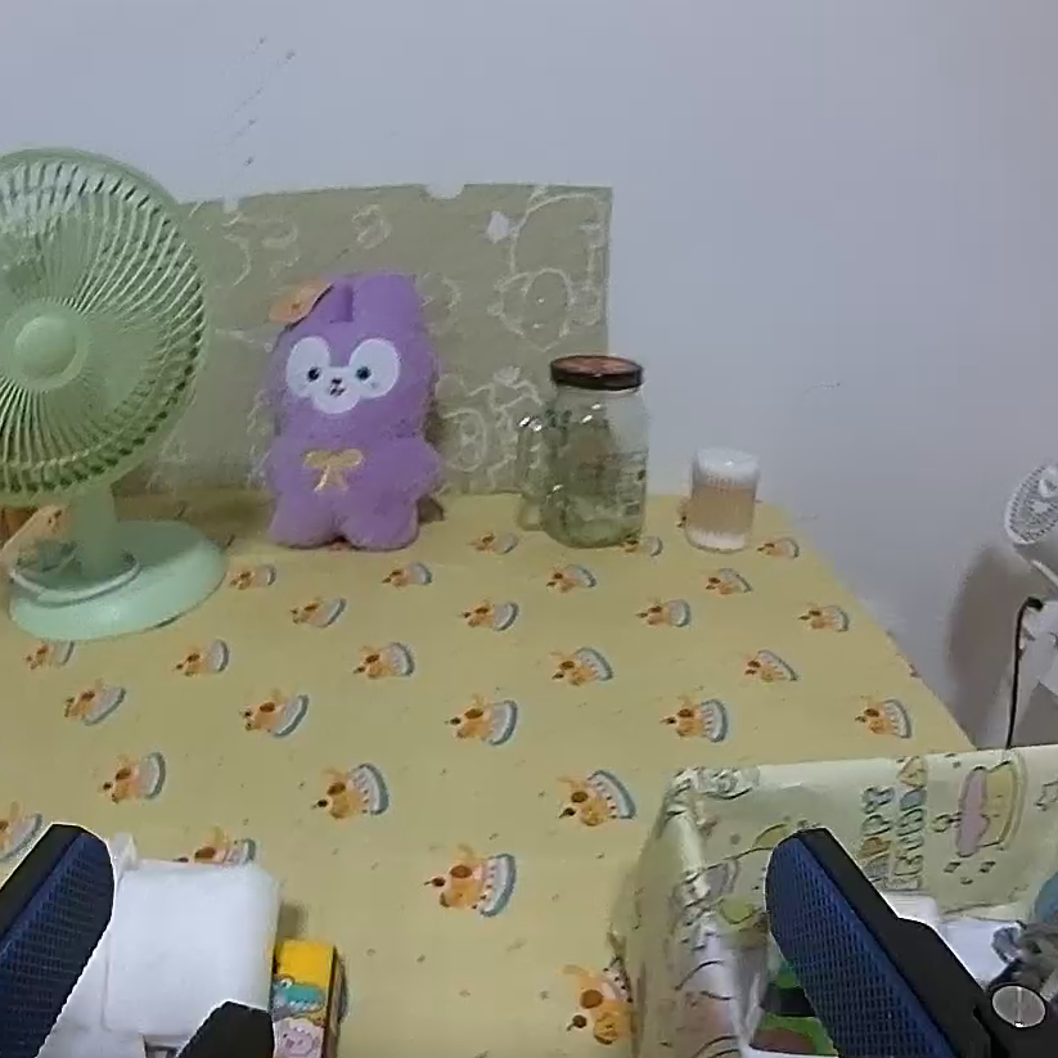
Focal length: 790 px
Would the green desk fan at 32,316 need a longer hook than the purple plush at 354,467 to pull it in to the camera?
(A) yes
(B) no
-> B
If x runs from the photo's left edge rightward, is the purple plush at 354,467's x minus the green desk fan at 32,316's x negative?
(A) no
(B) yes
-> A
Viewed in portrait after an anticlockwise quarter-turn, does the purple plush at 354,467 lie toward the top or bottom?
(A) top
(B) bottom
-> B
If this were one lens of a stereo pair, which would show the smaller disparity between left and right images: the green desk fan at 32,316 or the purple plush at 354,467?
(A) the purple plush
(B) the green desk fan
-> A
